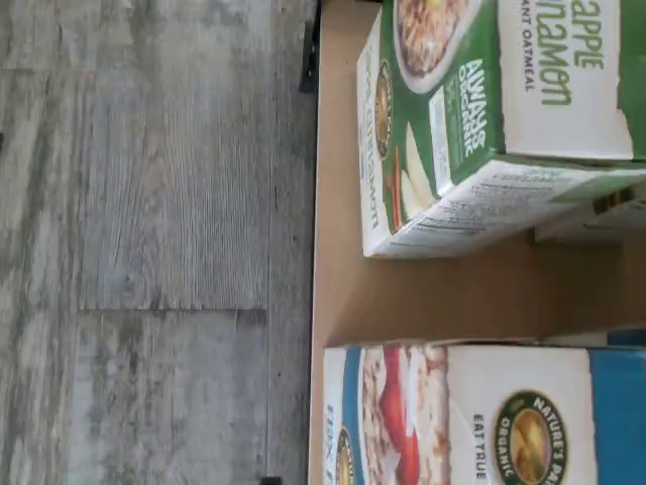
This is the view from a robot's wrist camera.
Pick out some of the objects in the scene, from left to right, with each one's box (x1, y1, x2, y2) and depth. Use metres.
- brown shelf: [309, 0, 646, 485]; 0.384 m
- blue and white oatmeal box: [323, 344, 646, 485]; 0.207 m
- green oatmeal box: [356, 0, 646, 258]; 0.187 m
- green oatmeal box: [534, 183, 646, 245]; 0.323 m

